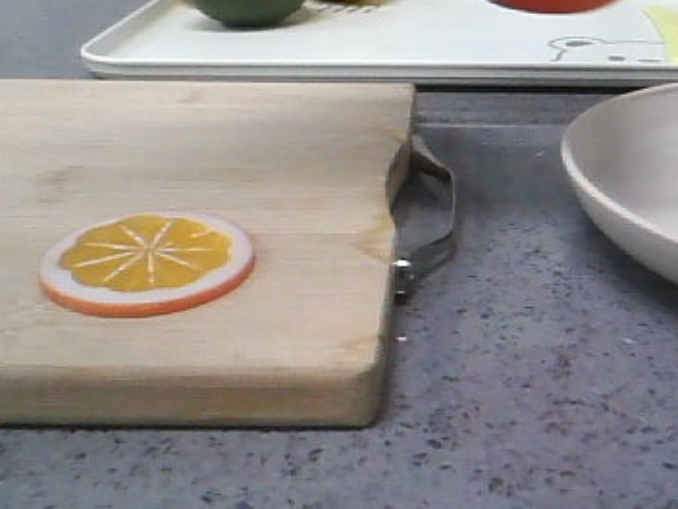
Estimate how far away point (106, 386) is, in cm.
22.0
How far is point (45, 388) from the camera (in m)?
0.221
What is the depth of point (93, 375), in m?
0.219
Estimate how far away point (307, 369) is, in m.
0.219
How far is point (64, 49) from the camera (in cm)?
77.1
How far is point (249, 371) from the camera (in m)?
0.218
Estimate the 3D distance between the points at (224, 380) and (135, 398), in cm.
2.2
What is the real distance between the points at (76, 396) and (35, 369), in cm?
1.1
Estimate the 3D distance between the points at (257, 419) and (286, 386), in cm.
1.1
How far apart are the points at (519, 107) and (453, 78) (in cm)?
3.7
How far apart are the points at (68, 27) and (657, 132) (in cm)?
56.1
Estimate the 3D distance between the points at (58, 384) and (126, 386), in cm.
1.6
